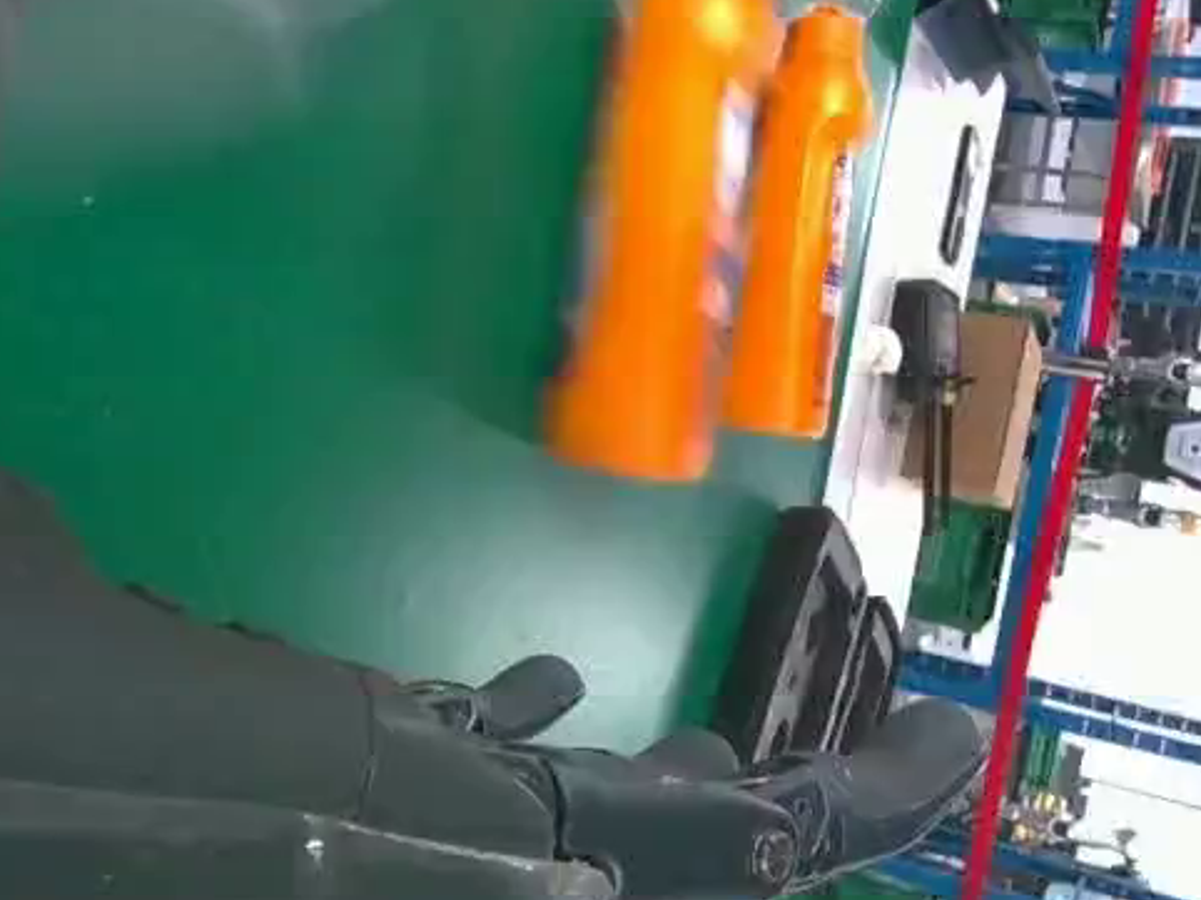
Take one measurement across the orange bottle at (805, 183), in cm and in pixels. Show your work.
Physical span ~ 25.4 cm
Endpoints: (772, 432), (830, 7)
Span in the image = sqrt((830 - 772)**2 + (432 - 7)**2) = 429 px
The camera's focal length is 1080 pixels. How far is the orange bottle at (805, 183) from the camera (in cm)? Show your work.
Distance = focal length * physical span / span in the image = 1080 * 25.4 / 429 = 63.9 cm
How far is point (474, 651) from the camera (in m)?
0.502
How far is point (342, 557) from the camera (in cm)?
40.2
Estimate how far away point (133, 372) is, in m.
0.301
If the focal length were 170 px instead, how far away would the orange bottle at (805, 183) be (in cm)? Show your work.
Distance = focal length * physical span / span in the image = 170 * 25.4 / 429 = 10.1 cm
